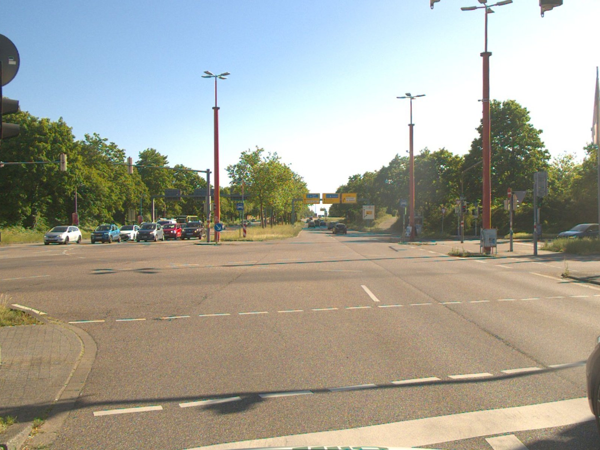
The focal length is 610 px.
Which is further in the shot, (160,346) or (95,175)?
(95,175)

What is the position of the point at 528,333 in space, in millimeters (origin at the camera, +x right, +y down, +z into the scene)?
(3307, 1506, 8731)

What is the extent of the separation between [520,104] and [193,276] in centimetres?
5694

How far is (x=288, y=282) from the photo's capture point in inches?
625

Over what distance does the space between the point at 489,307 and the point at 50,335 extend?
307 inches

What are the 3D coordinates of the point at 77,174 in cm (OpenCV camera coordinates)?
(-2440, -532, 6680)

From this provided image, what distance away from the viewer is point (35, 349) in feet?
25.4

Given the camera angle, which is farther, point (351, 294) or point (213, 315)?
point (351, 294)

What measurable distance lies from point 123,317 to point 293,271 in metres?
9.54

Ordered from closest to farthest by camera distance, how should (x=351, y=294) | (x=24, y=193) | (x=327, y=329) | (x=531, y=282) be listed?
1. (x=327, y=329)
2. (x=351, y=294)
3. (x=531, y=282)
4. (x=24, y=193)

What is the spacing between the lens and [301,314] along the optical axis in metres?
10.7

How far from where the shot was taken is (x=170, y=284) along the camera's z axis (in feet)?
50.5

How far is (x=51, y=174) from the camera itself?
208 feet

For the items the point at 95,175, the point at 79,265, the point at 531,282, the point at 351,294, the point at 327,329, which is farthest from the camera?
the point at 95,175

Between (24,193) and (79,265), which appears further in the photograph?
(24,193)

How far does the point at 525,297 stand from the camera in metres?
13.2

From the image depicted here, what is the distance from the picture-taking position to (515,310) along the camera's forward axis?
438 inches

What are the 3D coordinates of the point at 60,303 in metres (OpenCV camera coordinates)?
(-4.66, 1.46, 11.86)

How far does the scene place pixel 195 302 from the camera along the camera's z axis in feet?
38.9

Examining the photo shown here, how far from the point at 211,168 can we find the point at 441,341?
136 feet

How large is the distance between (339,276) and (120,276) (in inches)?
250

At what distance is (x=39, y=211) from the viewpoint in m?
67.7

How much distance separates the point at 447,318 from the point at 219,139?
130 ft
